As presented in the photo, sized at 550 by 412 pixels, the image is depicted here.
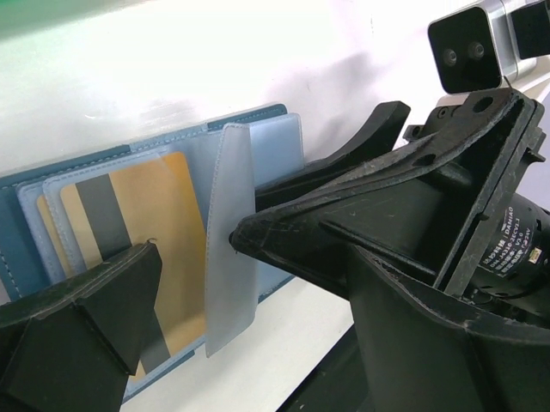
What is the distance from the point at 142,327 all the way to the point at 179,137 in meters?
0.08

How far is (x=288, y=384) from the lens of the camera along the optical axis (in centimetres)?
24.2

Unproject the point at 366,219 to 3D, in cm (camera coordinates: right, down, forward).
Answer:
(3.6, 0.5, 14.9)

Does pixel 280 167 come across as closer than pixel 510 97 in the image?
No

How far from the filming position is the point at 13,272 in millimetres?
125

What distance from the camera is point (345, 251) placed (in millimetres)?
147

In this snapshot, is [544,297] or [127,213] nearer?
[127,213]

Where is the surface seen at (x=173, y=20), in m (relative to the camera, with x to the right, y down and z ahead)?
(-0.046, -0.083, 0.165)

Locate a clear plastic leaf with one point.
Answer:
(230, 223)

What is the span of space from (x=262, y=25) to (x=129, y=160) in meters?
0.11

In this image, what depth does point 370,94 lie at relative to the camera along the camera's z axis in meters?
0.29

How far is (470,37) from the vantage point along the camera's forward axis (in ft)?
0.63

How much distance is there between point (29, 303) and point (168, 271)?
0.08m

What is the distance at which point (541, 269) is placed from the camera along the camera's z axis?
7.24 inches

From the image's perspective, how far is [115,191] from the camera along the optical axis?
13.7cm

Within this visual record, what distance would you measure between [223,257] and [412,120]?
0.25 m

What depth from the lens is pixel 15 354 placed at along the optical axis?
2.50 inches

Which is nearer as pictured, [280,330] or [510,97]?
[510,97]
